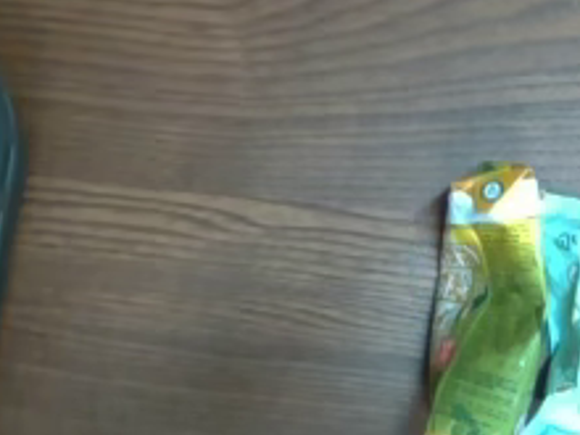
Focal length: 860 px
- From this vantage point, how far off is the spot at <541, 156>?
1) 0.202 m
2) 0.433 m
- 2) 0.433 m
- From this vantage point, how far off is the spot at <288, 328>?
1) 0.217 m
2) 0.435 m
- 2) 0.435 m
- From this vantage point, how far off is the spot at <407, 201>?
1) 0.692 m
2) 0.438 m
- 2) 0.438 m
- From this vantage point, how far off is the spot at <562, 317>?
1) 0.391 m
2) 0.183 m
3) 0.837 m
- 1) 0.391 m
